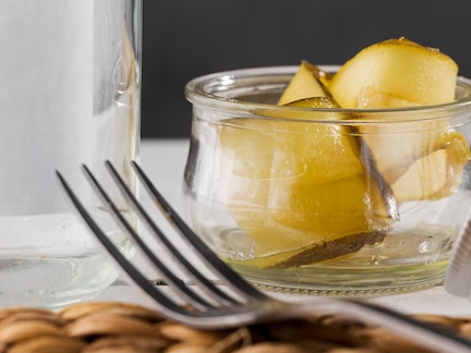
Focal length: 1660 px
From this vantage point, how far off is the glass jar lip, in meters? About 0.498 m
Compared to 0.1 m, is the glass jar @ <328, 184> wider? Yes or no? No
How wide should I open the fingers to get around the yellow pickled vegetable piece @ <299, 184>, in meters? About 0.037 m
